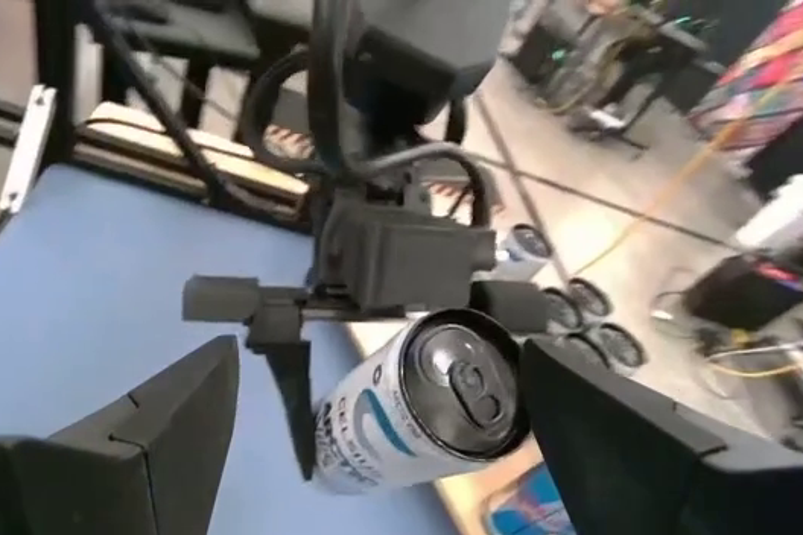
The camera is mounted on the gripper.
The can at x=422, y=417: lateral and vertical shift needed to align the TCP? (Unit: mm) right by 13 mm, down by 43 mm
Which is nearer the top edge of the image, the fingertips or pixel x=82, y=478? the fingertips
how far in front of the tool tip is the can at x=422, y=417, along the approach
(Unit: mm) approx. 37 mm
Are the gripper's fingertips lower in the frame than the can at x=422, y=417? no
